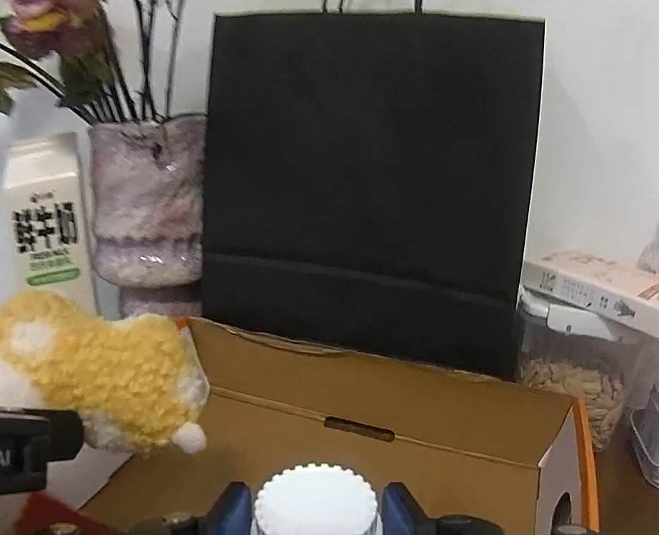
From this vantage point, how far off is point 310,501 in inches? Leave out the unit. 5.2
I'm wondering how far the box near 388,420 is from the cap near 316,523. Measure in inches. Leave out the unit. 11.3
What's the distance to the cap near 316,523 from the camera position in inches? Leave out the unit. 4.9
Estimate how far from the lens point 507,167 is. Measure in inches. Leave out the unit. 13.4
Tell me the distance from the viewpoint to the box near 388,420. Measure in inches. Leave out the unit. 15.8
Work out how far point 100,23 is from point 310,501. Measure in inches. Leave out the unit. 15.1
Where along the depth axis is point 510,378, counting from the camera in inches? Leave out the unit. 15.2
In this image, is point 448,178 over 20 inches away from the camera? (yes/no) no
